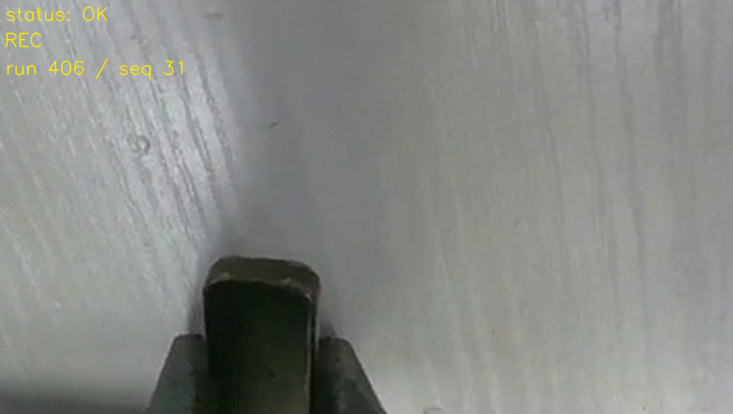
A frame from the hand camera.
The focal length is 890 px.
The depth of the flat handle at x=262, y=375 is one hundred twenty-eight millimetres.
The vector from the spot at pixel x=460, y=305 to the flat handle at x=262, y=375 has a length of thirty-six millimetres.
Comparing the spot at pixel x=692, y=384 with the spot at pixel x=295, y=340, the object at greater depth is the spot at pixel x=692, y=384.
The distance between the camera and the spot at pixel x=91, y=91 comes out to one hundred twenty-nine millimetres.
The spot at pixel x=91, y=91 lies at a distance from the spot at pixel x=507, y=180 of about sixty-three millimetres.
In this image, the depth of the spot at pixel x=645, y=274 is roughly one hundred forty-two millimetres.
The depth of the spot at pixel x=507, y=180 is one hundred thirty-five millimetres.
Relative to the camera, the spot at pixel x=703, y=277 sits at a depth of one hundred forty-two millimetres.
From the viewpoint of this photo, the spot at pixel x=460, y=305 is one hundred forty-five millimetres away.
